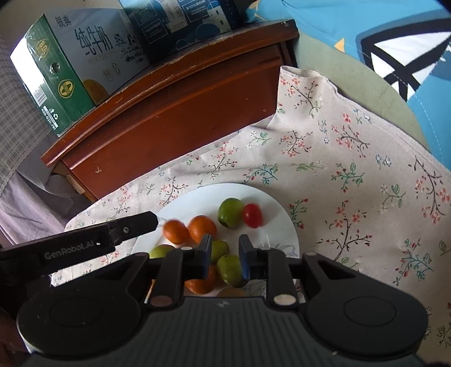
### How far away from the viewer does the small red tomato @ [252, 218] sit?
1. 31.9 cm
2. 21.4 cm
2

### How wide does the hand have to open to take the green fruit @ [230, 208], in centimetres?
2.6 cm.

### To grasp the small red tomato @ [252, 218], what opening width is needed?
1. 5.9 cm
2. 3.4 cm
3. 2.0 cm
3

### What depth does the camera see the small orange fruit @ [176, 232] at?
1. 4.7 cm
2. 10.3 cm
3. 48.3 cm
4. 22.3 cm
4

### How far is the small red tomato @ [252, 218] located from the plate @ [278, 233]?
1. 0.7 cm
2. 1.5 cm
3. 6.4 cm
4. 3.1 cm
4

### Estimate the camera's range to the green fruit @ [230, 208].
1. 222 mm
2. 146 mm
1

